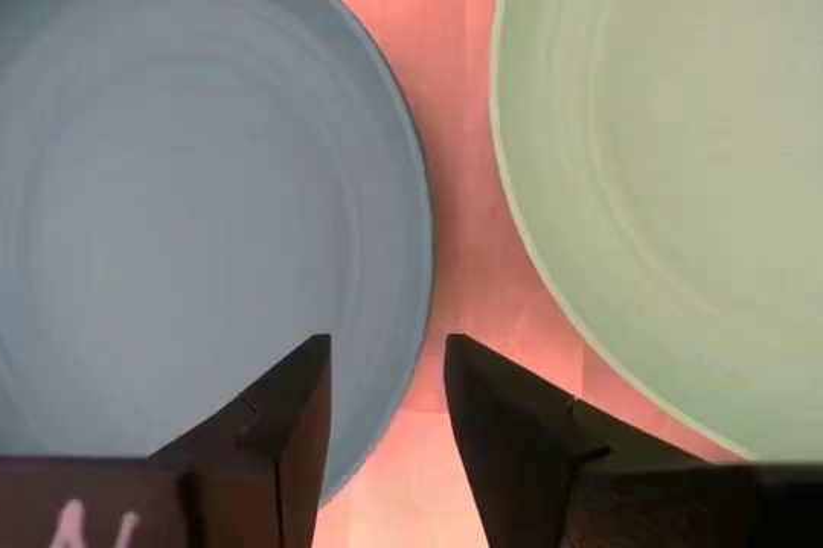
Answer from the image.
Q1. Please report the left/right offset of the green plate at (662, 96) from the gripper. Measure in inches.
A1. Right by 4.0 inches.

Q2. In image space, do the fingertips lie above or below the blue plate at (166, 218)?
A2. Below.

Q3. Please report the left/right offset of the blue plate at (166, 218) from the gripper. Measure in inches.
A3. Left by 3.5 inches.

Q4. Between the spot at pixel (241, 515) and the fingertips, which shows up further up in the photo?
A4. The fingertips.

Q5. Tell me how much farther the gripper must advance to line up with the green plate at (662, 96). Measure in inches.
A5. About 3.4 inches.

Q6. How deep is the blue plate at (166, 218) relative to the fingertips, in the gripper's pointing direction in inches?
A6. About 4.5 inches.

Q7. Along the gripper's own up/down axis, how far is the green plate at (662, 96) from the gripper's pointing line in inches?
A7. Up by 2.2 inches.

